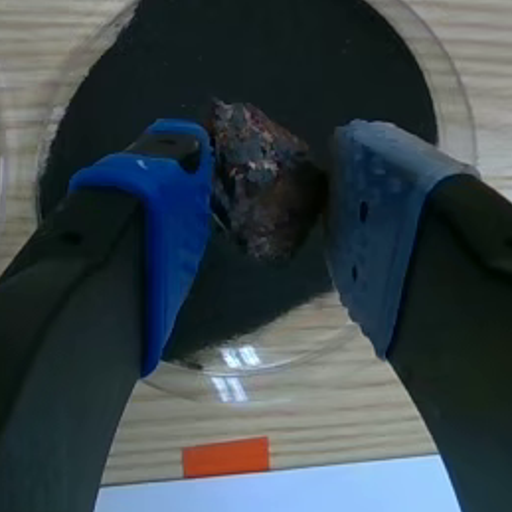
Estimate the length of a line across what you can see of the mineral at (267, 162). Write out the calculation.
Actual size ≈ 2.9 cm
Endpoints: (260, 110), (280, 257)
Size in pixels = √((280 - 260)² + (257 - 110)²) = 148 px
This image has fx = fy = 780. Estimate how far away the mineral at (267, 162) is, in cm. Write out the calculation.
Depth = focal length × actual size / size in pixels = 780 × 2.9 / 148 = 15.3 cm
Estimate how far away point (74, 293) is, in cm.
9.2
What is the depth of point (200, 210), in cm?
14.1
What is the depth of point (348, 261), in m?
0.142
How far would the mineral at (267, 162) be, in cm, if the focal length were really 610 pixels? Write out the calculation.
Depth = focal length × actual size / size in pixels = 610 × 2.9 / 148 = 12.0 cm
